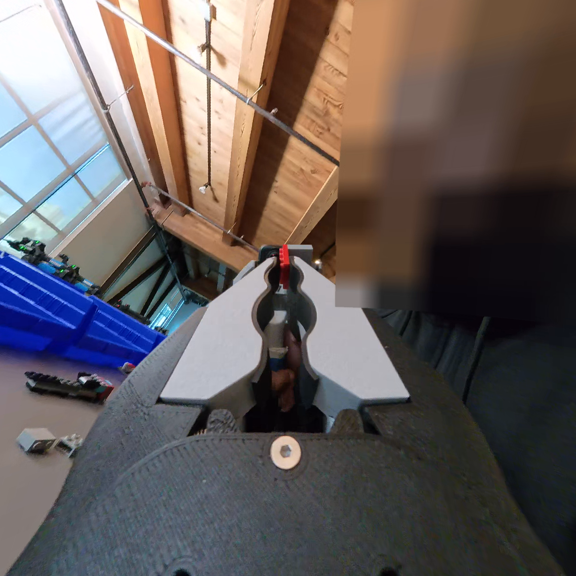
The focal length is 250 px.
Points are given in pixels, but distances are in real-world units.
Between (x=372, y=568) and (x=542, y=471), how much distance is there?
0.715 ft

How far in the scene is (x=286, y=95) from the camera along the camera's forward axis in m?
2.538

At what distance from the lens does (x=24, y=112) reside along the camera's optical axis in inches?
96.64

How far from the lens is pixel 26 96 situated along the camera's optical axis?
2.389 m

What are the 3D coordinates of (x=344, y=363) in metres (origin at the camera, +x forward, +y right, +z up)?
(0.074, 0.017, -0.022)

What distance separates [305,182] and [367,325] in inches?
144.00

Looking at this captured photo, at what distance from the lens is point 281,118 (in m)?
2.776

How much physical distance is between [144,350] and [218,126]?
356.2 centimetres

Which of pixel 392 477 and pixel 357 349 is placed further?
pixel 357 349

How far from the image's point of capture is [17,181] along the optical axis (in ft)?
9.037

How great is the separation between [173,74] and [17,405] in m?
3.946

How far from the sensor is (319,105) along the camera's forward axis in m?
2.472

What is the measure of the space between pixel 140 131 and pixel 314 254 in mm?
3387

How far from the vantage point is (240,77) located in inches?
89.94

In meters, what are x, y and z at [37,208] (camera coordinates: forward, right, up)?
(3.128, -3.199, 1.014)

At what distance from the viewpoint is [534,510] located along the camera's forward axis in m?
0.162

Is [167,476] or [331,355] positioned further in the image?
[331,355]

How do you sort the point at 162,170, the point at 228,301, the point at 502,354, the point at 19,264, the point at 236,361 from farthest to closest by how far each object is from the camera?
the point at 162,170 > the point at 19,264 > the point at 502,354 > the point at 228,301 > the point at 236,361

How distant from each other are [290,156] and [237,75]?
3.232 feet

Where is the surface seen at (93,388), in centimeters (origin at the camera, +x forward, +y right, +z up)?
(32.3, -25.3, -13.1)

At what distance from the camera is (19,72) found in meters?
2.249

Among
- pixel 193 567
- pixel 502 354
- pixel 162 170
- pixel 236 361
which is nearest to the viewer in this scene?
pixel 193 567

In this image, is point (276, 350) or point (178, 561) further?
point (276, 350)
